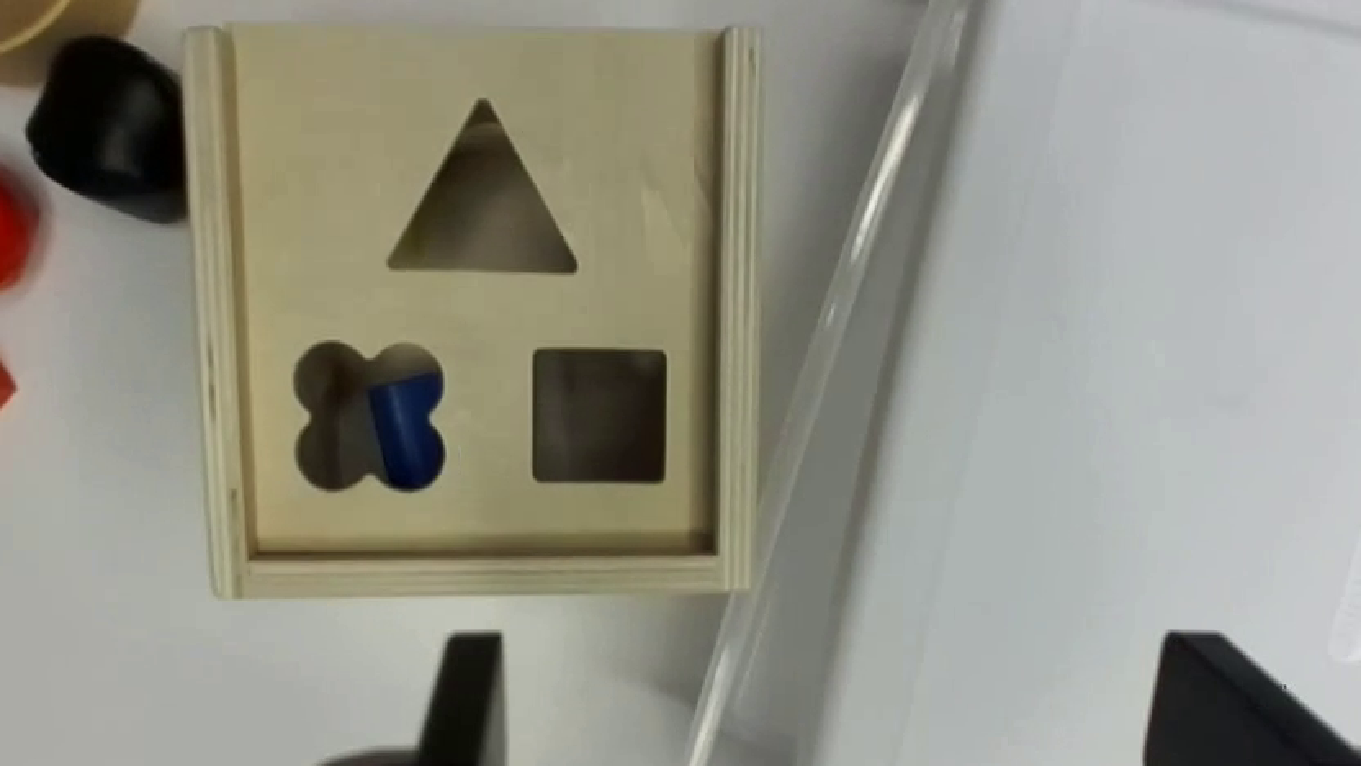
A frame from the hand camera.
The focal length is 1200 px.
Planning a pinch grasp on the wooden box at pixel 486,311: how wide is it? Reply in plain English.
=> About 5.6 inches, judging by the image.
